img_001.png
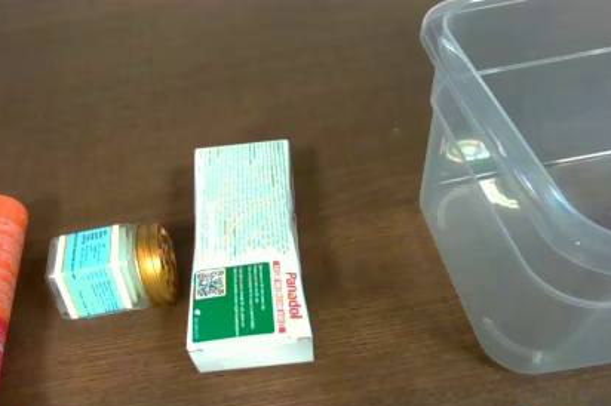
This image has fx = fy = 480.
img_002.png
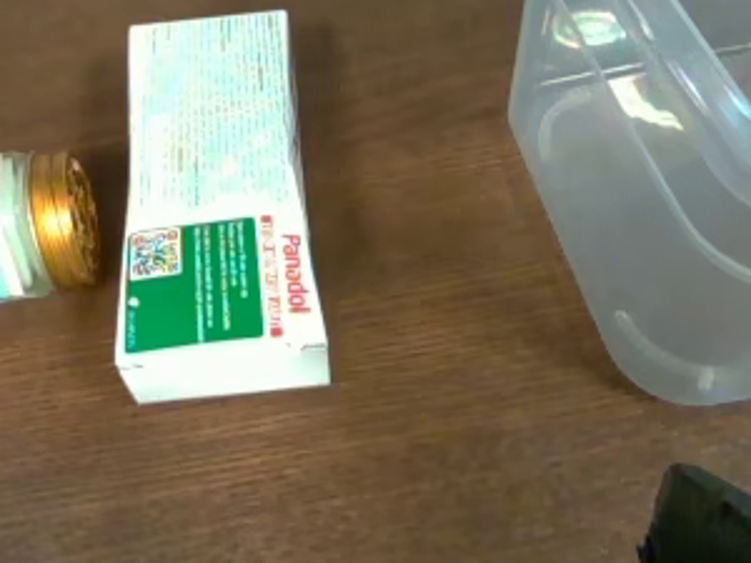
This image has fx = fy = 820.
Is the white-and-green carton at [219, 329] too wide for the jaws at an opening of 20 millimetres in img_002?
yes
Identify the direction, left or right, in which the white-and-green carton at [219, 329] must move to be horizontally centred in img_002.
right
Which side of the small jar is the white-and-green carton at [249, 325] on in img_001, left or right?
right
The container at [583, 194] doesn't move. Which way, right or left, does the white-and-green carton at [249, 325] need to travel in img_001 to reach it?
right
